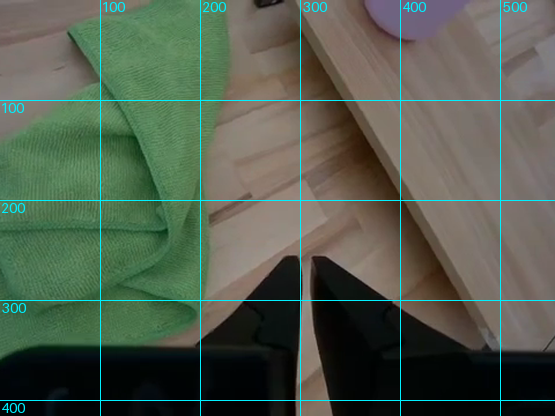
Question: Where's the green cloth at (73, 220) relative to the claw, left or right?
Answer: Pretty sure it's left.

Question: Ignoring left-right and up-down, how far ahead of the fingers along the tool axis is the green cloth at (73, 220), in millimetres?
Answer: 118 mm.

